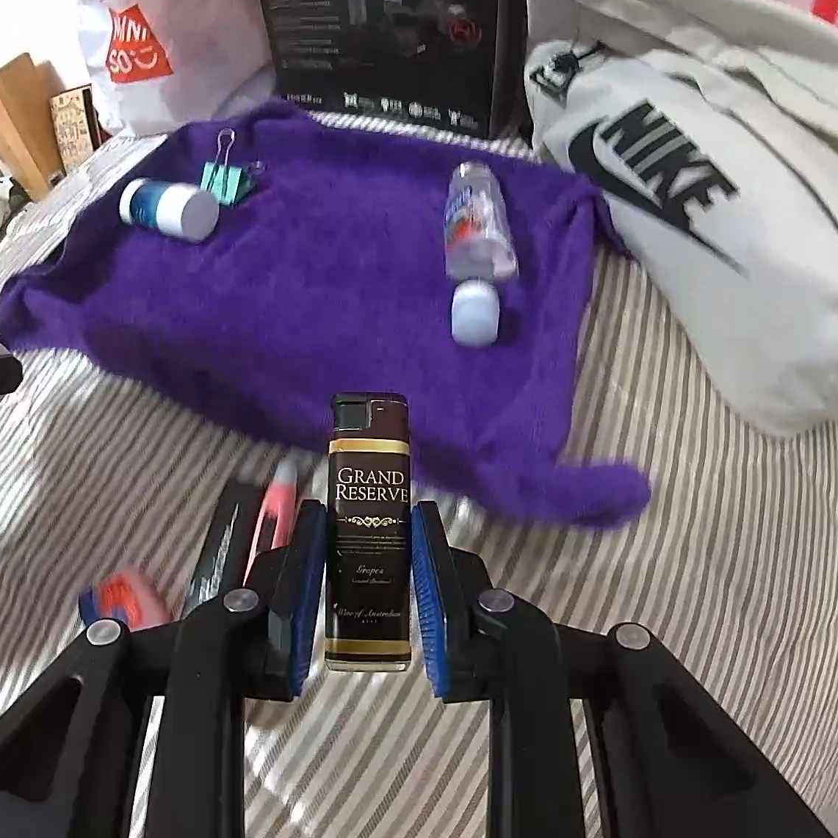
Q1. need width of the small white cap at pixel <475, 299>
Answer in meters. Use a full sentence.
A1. The small white cap at pixel <475, 299> is approximately 0.02 meters in width.

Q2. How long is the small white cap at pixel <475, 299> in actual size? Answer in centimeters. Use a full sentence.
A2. Lengthwise, the small white cap at pixel <475, 299> comes in at around 3 centimeters.

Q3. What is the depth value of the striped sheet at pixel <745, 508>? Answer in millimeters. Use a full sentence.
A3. Relative to the camera, the striped sheet at pixel <745, 508> sits at a depth of 164 millimeters.

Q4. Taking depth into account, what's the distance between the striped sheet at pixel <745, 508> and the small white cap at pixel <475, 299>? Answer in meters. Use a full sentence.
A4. A straight line from the striped sheet at pixel <745, 508> to the small white cap at pixel <475, 299> would be 0.18 meters long.

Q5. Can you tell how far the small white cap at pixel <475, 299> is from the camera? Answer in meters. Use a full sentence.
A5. Along the camera's viewing axis, the small white cap at pixel <475, 299> is 0.20 meters out.

